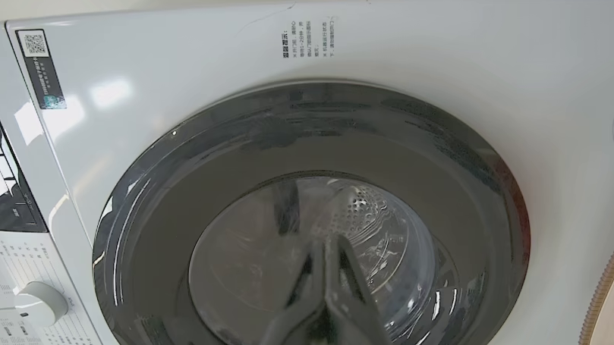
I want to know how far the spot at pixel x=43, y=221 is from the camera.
407mm or so.

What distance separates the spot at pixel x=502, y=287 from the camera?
The spot at pixel x=502, y=287 sits about 425mm away.

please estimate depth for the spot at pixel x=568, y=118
That's 369mm.

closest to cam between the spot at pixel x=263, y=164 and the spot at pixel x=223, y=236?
The spot at pixel x=263, y=164 is closer.

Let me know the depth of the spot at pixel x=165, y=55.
338mm from the camera.

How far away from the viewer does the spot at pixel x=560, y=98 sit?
Roughly 359mm from the viewpoint.

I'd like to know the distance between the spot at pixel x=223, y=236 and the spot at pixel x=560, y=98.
About 383mm.

